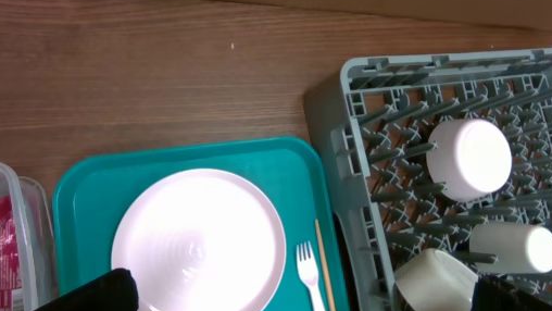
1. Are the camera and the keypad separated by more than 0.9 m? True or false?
No keypad in view
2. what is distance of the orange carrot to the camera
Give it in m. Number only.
No orange carrot visible
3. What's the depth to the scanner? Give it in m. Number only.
Not found
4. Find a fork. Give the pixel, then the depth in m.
(x=314, y=294), 0.431 m
